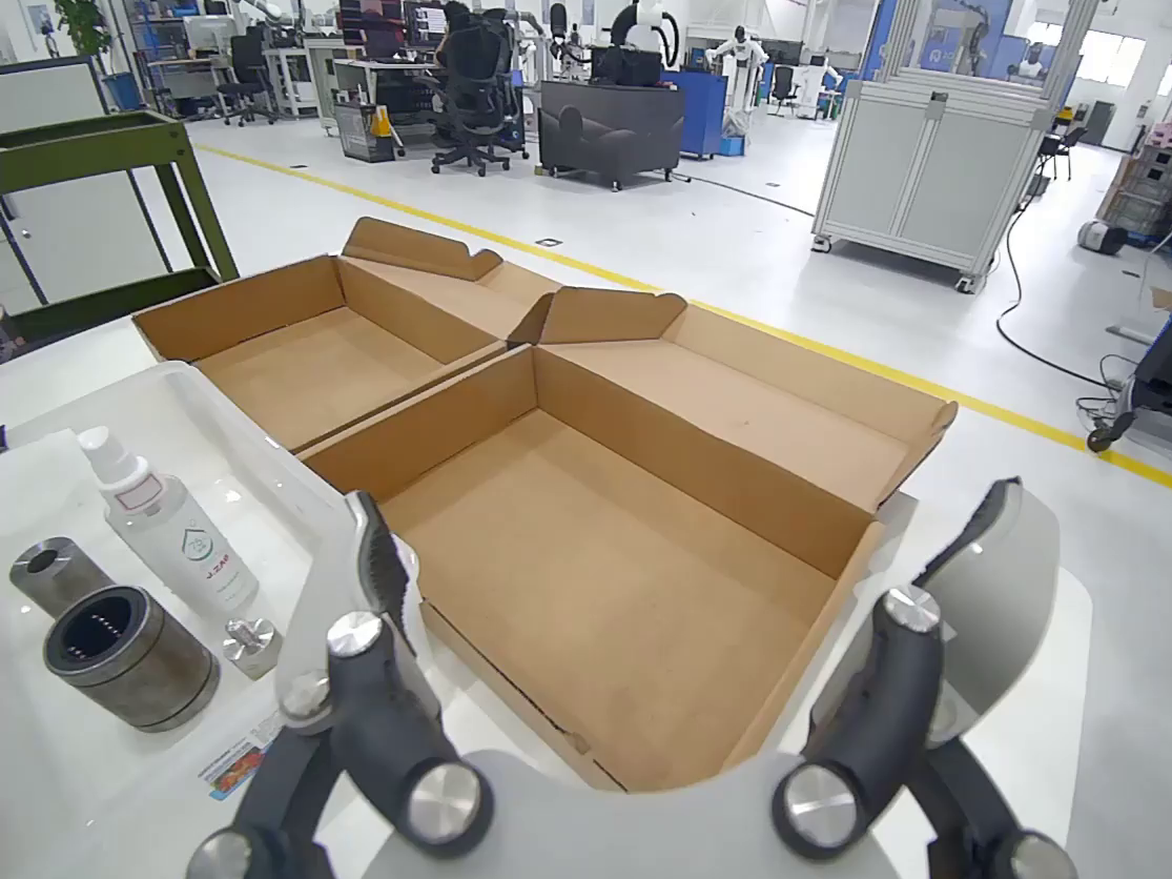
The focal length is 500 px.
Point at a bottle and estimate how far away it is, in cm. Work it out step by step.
Pixel: (156, 515)
Opposite edges: (132, 548), (189, 494)
Apparent size = sqrt((189 - 132)^2 + (548 - 494)^2) = 79 px
Real size: about 4.0 cm
Depth = focal length * real size / apparent size = 500 * 4.0 / 79 = 25.3 cm
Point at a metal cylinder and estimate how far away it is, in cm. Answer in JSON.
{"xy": [147, 639], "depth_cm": 23.9}
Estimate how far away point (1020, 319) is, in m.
2.39
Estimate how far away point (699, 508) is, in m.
0.40
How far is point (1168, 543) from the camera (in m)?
1.33
